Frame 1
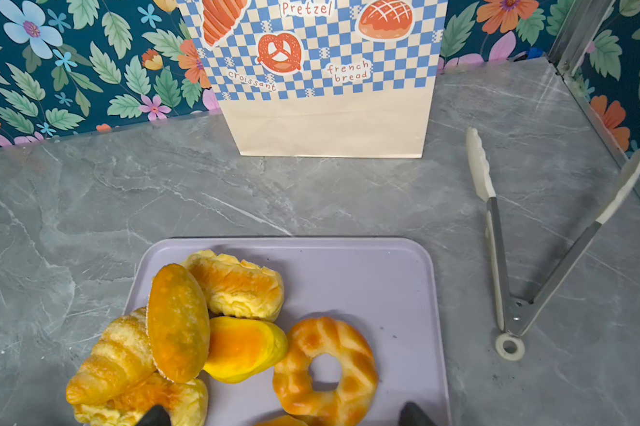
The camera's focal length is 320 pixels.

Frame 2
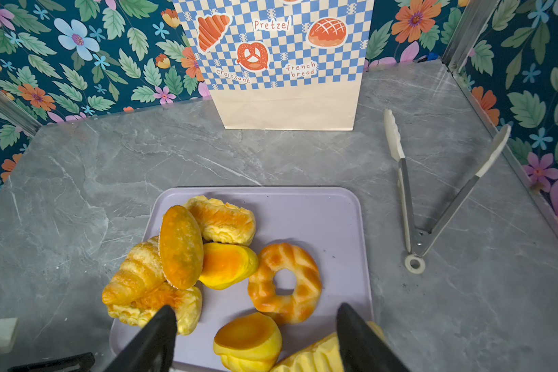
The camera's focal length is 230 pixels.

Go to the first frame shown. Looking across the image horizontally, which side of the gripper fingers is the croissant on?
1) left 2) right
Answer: 1) left
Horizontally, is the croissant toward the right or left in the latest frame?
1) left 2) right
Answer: 1) left
